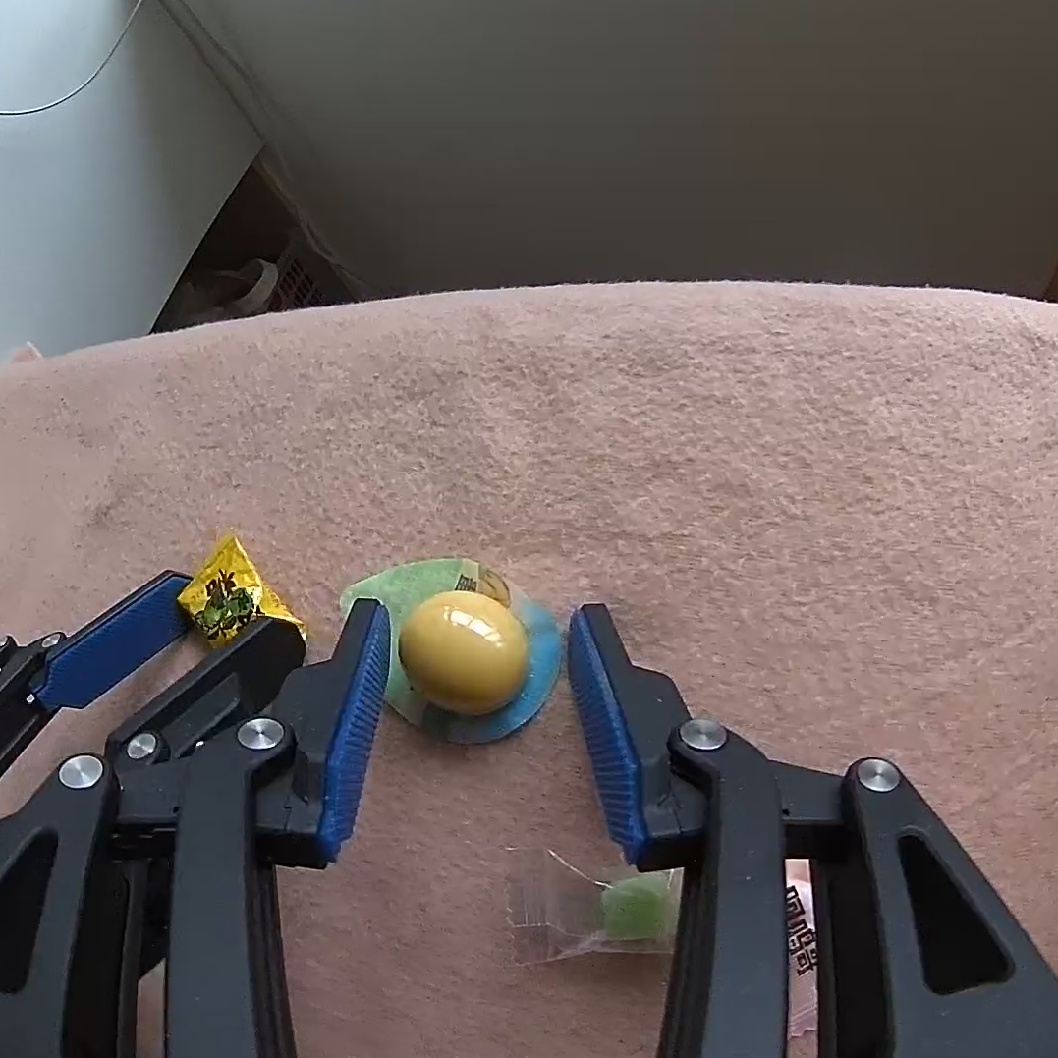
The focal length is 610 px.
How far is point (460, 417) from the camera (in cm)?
16.1
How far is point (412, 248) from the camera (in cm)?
74.5
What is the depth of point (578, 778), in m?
0.11
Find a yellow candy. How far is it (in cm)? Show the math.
Location: (464, 645)
Opposite edges: (420, 605), (512, 698)
Size in the image = sqrt((512 - 420)^2 + (698 - 605)^2) = 131 px
Actual size ≈ 2.7 cm
Depth = focal length * actual size / size in the image = 610 * 2.7 / 131 = 12.6 cm
